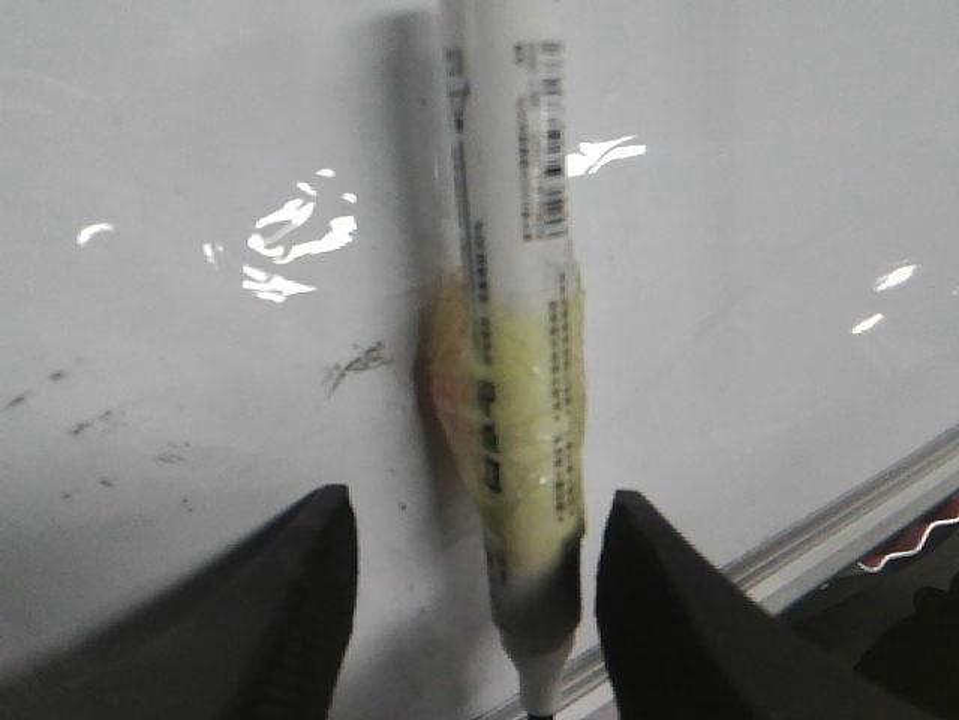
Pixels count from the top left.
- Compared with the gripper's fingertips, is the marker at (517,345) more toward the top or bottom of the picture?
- top
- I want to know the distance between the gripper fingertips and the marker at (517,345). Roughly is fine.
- 3 centimetres
